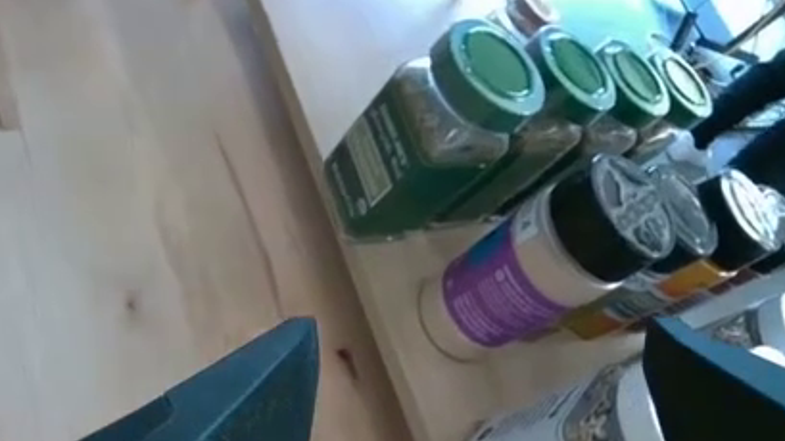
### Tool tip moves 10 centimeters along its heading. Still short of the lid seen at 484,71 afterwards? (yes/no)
yes

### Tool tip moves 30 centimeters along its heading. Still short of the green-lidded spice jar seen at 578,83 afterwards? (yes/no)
no

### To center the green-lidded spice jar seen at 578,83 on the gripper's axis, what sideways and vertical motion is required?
5.3 centimeters right, 2.4 centimeters up

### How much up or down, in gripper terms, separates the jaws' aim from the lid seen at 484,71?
3.2 centimeters up

